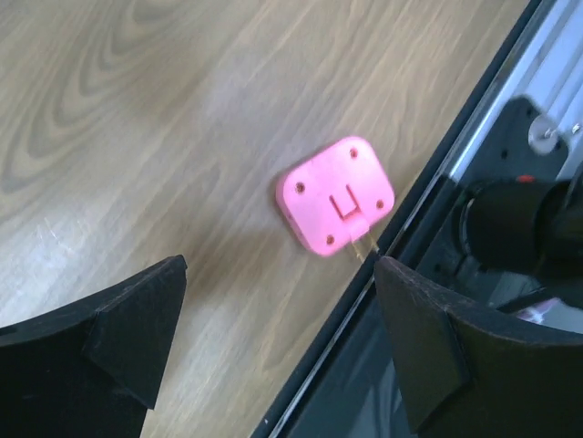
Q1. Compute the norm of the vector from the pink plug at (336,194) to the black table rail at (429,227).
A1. 8.5 centimeters

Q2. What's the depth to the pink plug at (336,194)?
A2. 21.1 centimeters

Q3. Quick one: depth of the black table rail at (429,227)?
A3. 25.3 centimeters

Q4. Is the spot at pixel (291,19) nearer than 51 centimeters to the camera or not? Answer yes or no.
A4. Yes

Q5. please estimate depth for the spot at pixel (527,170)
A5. 27.9 centimeters

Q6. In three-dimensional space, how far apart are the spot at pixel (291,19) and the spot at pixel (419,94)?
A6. 10.0 centimeters

